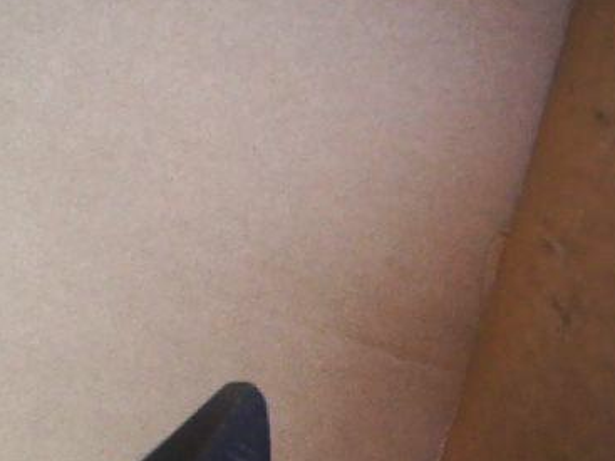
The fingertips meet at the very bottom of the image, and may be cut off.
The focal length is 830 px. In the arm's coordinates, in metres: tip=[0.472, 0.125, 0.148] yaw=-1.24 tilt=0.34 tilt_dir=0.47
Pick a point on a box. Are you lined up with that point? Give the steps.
Box: pixel (222, 108)
Spot straight below the gripper: (442, 361)
Error right in the picture ≈ -0.050 m
Error up in the picture ≈ 0.055 m
Picture right, in the arm's axes = (cos(yaw), sin(yaw)) = (cos(-1.24), sin(-1.24)) = (0.325, -0.946)
Picture up, in the arm's axes = (-sin(yaw), cos(yaw)) = (0.946, 0.325)
Move = error right × picture right + error up × picture up = -0.050 × (0.325, -0.946) + 0.055 × (0.946, 0.325) = (0.036, 0.065) m
New position = tip + move = (0.472, 0.125) + (0.036, 0.065) = (0.508, 0.190) m
Length of the move = √(0.036² + 0.065²) = 0.074 m
Lined up (within 0.02 m)? 0.074 ≥ 0.02, so no
